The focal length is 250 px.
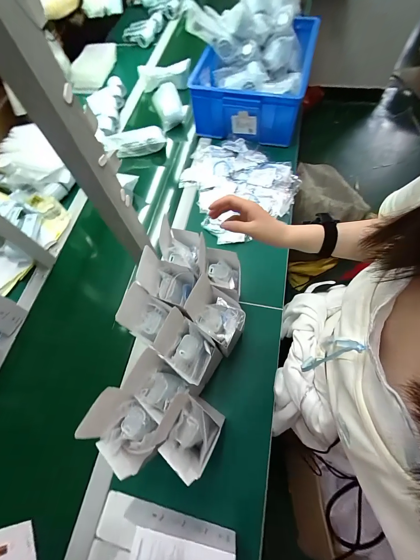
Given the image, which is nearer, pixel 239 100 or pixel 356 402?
pixel 356 402

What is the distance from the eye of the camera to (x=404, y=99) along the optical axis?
6.625 ft

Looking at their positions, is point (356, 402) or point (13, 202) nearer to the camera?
point (356, 402)

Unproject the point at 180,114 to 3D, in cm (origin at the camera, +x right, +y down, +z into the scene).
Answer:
(-10.6, -59.5, 90.8)

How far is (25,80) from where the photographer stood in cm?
22.7

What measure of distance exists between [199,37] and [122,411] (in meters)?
1.091

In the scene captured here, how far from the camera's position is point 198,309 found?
1.438 ft

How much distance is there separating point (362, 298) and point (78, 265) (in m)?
0.871

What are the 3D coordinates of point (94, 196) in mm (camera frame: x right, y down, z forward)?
(-165, -119, 360)

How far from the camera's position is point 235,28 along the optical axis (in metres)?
0.760

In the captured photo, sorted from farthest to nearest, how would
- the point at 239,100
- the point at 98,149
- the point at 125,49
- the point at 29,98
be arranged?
the point at 125,49, the point at 239,100, the point at 98,149, the point at 29,98

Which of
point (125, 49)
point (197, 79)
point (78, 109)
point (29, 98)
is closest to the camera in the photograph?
point (29, 98)

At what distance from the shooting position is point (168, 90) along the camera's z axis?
98.1 centimetres

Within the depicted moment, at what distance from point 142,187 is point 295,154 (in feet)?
1.743

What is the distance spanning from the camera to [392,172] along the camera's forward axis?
1.627 metres

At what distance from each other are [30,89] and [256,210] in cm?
29.7

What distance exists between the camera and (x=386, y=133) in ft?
6.834

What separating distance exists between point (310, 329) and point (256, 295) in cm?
33.3

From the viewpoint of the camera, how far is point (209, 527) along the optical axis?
0.446 m

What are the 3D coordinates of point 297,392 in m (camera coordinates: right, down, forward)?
(0.143, 0.184, 0.411)

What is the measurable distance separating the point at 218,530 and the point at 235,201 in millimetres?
567

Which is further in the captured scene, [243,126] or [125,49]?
[125,49]

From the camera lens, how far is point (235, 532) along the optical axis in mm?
455
